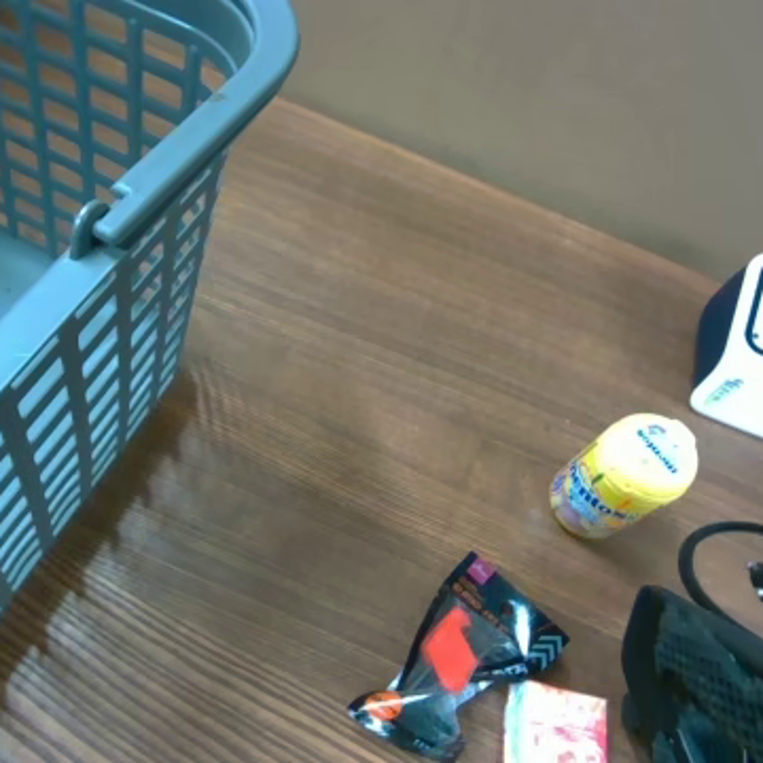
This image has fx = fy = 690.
* **gripper lateral delta to the yellow bottle at pixel x=632, y=473:** Right 217 mm
* **distance from camera to the yellow bottle at pixel x=632, y=473:** 424 mm
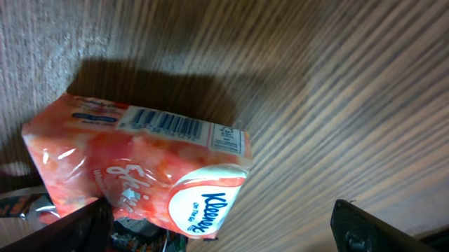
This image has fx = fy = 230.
* **gripper lateral delta to the orange-pink plastic packet at pixel x=151, y=158:** Left 24 mm
* **distance from camera to the barcode at pixel x=183, y=127:** 86 mm
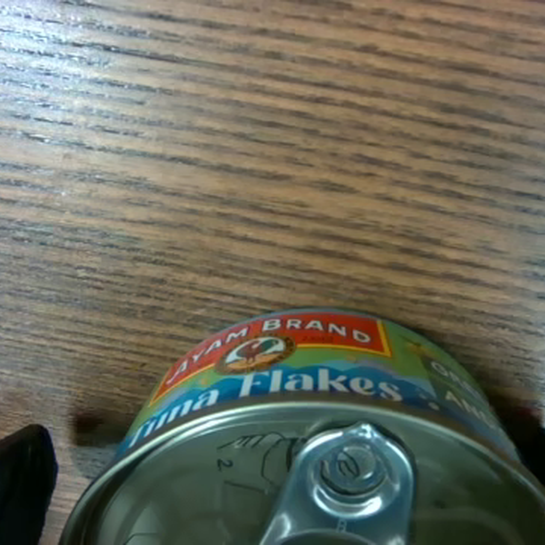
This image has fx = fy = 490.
* **gripper lateral delta to the can at pixel x=317, y=436:** Right 4 mm
* **distance from camera to the can at pixel x=317, y=436:** 67 mm
